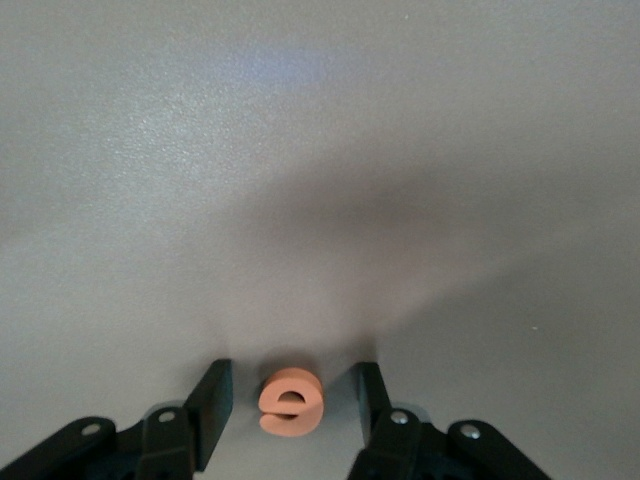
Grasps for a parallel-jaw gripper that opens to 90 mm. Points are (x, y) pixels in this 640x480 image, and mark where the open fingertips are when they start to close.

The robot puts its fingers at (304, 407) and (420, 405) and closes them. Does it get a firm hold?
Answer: No

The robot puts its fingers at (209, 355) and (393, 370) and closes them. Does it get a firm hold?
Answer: No

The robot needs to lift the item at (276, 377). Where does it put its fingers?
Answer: [[235, 399], [351, 398]]

